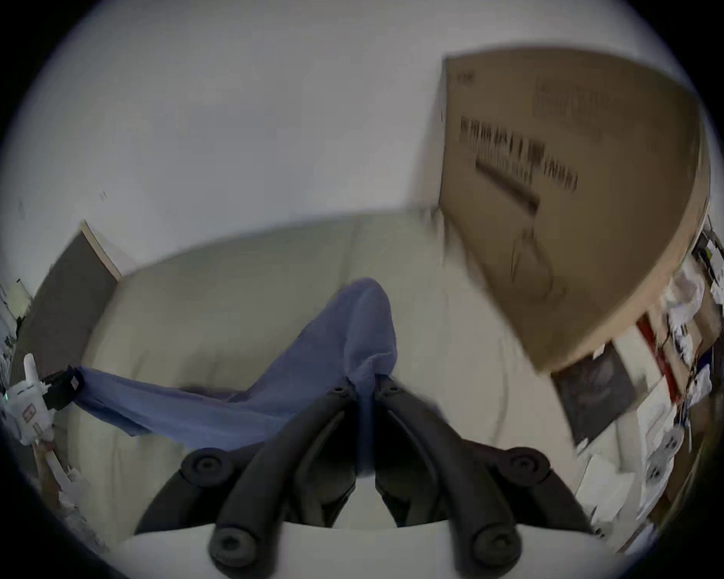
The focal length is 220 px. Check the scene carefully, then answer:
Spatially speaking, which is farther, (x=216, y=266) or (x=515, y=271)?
(x=216, y=266)

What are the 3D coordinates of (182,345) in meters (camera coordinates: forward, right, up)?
(0.370, -0.401, -0.126)

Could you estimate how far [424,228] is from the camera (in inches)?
22.46

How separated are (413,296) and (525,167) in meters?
0.317

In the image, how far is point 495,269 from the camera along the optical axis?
0.405 metres

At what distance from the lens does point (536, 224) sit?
26.6cm

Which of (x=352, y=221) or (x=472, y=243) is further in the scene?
(x=352, y=221)

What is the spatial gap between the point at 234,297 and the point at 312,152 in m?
0.423

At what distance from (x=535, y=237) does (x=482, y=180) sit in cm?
19.6

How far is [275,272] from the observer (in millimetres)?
497

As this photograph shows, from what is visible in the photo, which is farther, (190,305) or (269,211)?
(269,211)

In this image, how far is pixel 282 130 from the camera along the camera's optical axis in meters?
0.442

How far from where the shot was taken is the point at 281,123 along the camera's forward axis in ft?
1.403

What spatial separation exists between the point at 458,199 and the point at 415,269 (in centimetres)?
25.5

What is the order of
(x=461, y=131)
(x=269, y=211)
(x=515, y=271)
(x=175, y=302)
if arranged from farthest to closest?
(x=269, y=211) → (x=175, y=302) → (x=461, y=131) → (x=515, y=271)

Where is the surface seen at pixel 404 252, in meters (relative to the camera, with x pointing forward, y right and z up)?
(0.505, 0.100, 0.087)

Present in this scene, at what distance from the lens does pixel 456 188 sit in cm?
52.1

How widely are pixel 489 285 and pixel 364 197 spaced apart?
43.0cm

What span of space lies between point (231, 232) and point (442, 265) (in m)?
0.667

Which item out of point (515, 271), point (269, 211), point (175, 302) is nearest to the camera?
point (515, 271)

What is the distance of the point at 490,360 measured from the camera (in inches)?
12.28

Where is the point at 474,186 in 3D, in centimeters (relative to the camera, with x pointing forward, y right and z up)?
(43.0, 26.4, 24.0)

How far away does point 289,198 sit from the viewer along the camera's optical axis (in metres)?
0.596
